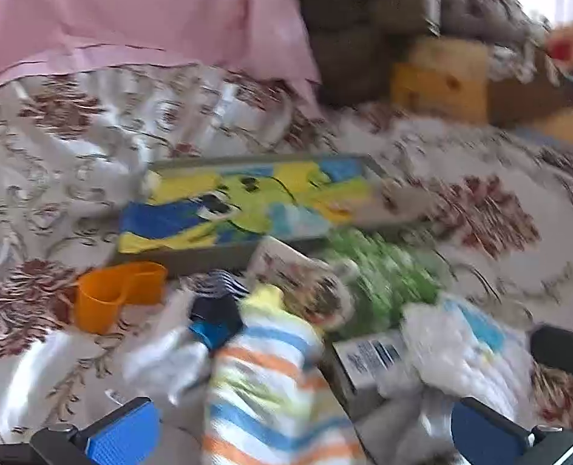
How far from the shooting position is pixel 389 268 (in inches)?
16.50

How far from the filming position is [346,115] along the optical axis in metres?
0.894

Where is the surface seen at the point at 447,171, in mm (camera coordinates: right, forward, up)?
(234, 635, 94)

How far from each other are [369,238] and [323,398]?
190 mm

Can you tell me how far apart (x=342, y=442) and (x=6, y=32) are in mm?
1091

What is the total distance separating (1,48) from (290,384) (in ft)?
3.362

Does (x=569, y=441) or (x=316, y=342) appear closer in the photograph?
(x=569, y=441)

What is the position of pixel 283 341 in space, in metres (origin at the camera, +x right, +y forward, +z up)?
(-0.002, 0.305, -0.074)

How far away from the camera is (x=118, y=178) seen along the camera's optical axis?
2.110 feet

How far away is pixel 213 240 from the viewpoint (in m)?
0.542

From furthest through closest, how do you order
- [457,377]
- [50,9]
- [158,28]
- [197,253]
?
[158,28] > [50,9] > [197,253] > [457,377]

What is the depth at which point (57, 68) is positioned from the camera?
0.756m

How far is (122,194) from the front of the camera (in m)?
0.626

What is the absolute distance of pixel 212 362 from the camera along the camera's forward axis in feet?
0.937

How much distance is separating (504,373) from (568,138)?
0.451 meters

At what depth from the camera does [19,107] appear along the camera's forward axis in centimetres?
69.0

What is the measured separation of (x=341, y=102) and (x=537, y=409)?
0.774 metres

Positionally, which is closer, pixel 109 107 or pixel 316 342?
pixel 316 342

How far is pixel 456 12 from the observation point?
34.04 inches

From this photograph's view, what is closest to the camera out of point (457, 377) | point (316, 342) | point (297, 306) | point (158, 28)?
point (457, 377)

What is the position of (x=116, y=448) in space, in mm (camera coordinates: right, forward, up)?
(-43, 98, -53)

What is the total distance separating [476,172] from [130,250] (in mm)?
474

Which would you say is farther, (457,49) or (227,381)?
(457,49)
